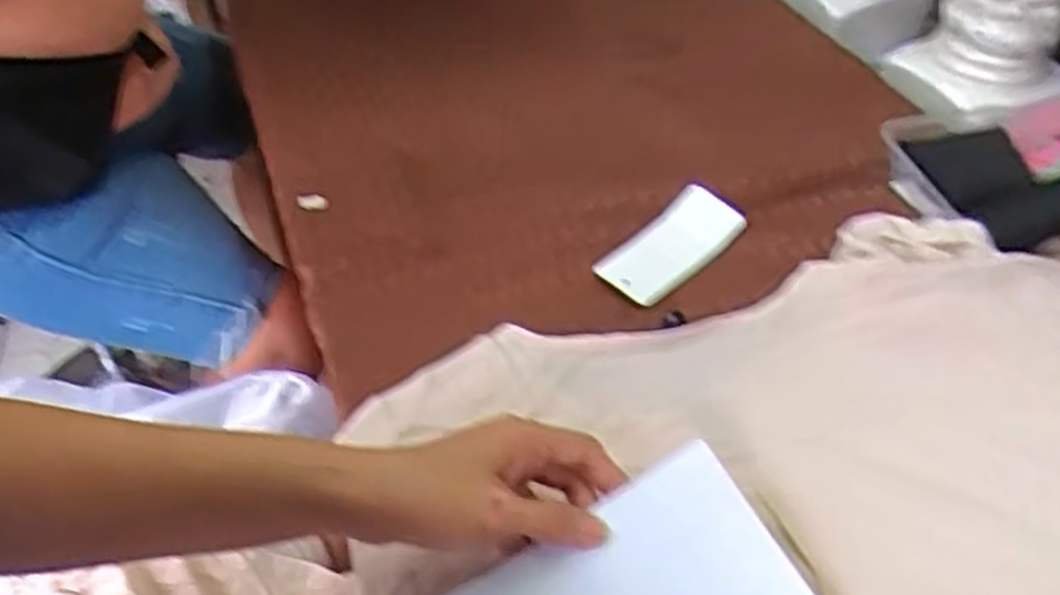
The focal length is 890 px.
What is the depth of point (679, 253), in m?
0.628
